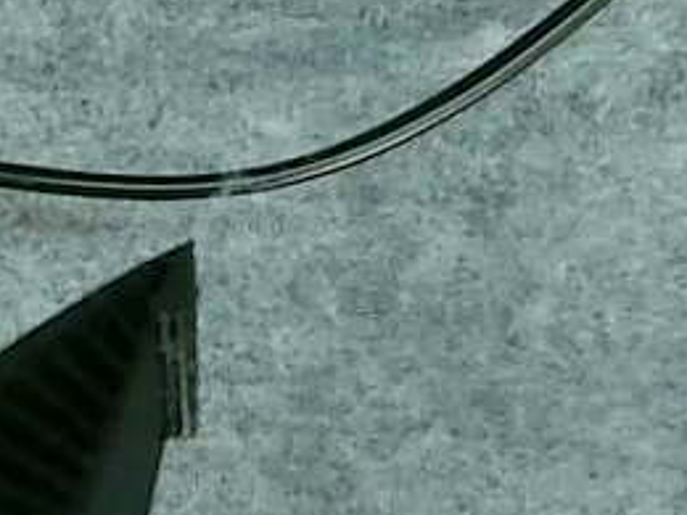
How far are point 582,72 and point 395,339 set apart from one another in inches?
1.94

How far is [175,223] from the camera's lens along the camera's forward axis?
6.88 inches

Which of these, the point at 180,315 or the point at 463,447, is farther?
the point at 463,447

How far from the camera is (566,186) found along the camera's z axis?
0.568 feet

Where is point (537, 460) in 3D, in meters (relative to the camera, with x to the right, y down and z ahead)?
(0.030, 0.031, 0.196)

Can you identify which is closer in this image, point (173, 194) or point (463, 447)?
point (173, 194)

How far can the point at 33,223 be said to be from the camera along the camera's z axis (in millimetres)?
174

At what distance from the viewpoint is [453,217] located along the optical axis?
17.5 centimetres

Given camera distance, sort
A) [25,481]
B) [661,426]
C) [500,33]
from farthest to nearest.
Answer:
[661,426], [500,33], [25,481]

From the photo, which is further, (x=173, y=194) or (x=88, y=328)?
(x=173, y=194)

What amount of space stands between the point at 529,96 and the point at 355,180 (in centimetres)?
2.7

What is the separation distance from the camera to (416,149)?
0.170 metres

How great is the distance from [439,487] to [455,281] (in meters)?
0.037

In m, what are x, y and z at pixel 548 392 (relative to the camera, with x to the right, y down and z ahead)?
(0.031, 0.020, 0.190)

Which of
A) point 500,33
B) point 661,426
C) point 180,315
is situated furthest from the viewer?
point 661,426

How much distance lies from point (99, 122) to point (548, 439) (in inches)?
3.36

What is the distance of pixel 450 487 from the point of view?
198 mm

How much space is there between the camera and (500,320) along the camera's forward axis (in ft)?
0.602

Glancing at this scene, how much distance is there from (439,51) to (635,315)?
51mm

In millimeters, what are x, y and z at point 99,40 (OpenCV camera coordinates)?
(-34, -30, 161)

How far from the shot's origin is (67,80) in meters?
0.164

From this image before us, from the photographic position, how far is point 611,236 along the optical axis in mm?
177
